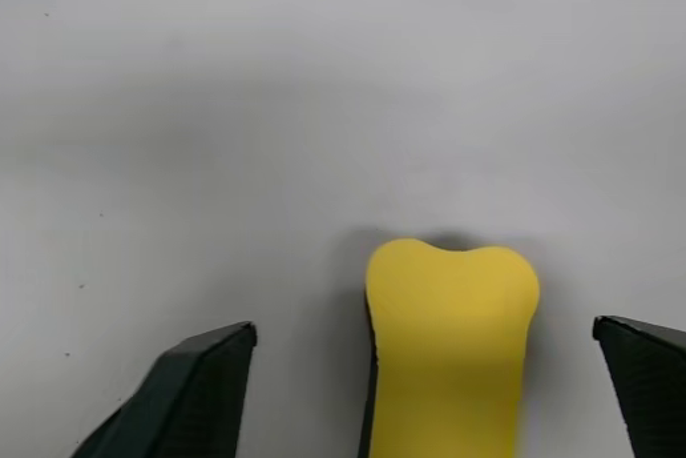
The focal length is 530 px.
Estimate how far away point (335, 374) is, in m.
0.14
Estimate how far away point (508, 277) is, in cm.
12.2
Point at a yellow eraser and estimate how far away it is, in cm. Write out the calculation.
Pixel: (440, 416)
Edges: (373, 413), (517, 426)
Apparent size = √((517 - 373)² + (426 - 413)²) = 145 px
Physical size ≈ 3.2 cm
Distance = focal length · physical size / apparent size = 530 · 3.2 / 145 = 11.7 cm
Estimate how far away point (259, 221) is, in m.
0.15
